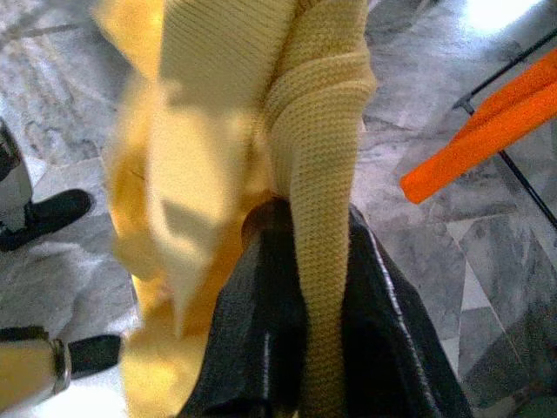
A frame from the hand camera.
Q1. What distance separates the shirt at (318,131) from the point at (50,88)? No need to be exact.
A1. 963 millimetres

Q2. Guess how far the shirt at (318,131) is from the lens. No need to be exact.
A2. 61 millimetres

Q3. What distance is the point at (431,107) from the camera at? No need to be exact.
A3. 1073 millimetres

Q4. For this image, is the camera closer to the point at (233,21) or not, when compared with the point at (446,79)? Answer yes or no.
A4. Yes

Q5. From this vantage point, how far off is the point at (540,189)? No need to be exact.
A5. 1065 millimetres

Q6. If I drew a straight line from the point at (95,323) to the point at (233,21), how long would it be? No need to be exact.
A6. 750 millimetres

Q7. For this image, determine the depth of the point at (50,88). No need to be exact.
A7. 813 millimetres

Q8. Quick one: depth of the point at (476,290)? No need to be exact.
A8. 911 millimetres

